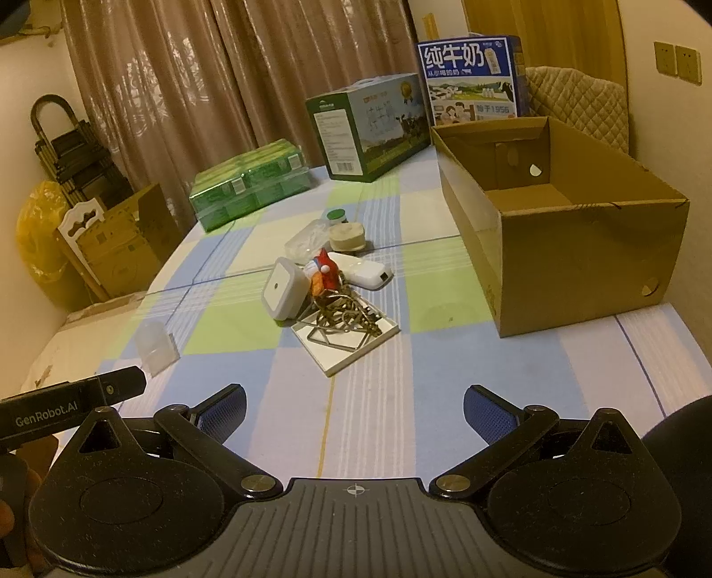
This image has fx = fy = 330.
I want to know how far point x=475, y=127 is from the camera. Close to 45.3 centimeters.
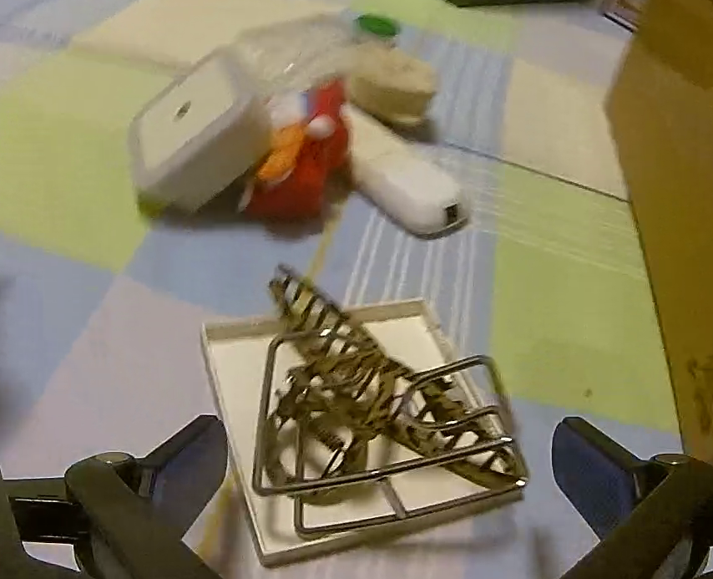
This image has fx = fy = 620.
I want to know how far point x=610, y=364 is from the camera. Close to 24.9 centimeters.
